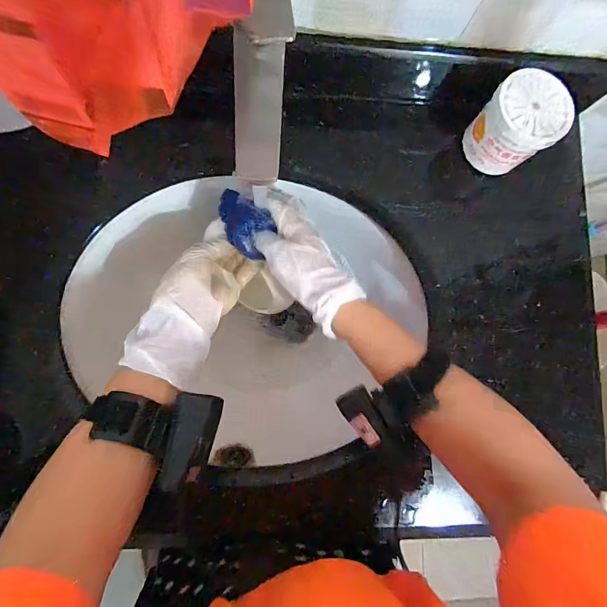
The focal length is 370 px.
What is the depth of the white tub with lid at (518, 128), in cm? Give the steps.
Opposite edges: (473, 168), (561, 80)
True size ≈ 13.4 cm
Size in the image = √((561 - 473)² + (168 - 80)²) = 124 px
Distance = focal length × true size / size in the image = 370 × 13.4 / 124 = 40.0 cm
